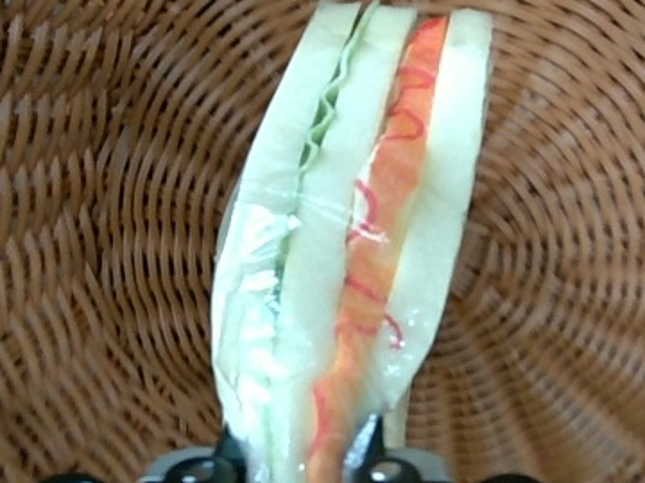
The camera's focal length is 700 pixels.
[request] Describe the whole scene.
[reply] A sandwich in clear wrapping, with pale bread and green and orange-red fillings, is seen against a brown woven wicker basket. The dark tips of a gripper are visible at the bottom edge of the photo, by the lower end of the sandwich.
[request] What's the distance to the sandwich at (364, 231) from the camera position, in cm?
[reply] About 14.9 cm from the camera.
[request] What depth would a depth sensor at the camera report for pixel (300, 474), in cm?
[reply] 13.2 cm or so.
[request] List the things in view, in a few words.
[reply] Wrapped sandwich, woven basket, gripper tips
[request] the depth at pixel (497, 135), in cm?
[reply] The camera is 20.8 cm from pixel (497, 135).
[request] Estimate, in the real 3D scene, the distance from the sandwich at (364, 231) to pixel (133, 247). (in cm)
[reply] Close to 11.2 cm.
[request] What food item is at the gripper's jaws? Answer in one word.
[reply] Sandwich
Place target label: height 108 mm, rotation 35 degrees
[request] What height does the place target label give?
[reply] 108 mm
